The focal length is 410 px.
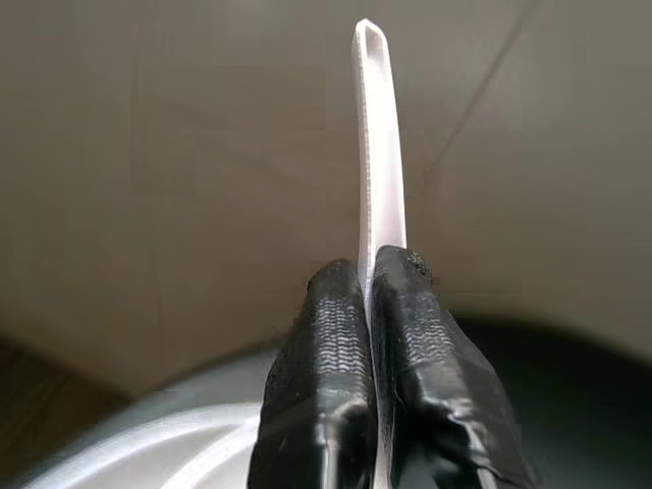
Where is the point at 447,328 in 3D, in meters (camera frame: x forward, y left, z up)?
(0.064, -0.019, -0.014)

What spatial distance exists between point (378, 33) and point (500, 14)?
0.287 feet

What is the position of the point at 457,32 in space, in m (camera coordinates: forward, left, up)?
(0.179, -0.058, 0.090)

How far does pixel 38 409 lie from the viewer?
0.866 meters

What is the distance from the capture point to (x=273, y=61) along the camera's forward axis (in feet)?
0.706

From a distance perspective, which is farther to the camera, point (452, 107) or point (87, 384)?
point (87, 384)

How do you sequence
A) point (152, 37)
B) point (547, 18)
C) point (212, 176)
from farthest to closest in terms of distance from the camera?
point (212, 176) > point (152, 37) > point (547, 18)

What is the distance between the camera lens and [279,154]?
256mm

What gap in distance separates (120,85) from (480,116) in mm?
218

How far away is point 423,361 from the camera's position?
5.9 cm

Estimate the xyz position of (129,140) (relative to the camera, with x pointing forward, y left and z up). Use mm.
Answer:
(295, 140, 71)

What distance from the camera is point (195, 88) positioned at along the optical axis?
245mm

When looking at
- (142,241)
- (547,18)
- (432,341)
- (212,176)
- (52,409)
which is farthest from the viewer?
(52,409)

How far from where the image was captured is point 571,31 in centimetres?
16.5

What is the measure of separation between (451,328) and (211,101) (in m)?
0.224

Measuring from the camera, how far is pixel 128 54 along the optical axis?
0.244 m

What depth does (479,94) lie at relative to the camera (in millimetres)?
193

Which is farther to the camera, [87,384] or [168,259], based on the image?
[87,384]

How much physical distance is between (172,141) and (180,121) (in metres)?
0.020

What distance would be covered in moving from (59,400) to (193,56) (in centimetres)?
92.8

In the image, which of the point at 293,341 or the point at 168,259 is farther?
the point at 168,259

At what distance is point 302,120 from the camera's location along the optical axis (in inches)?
9.18

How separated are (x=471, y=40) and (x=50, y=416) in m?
1.048
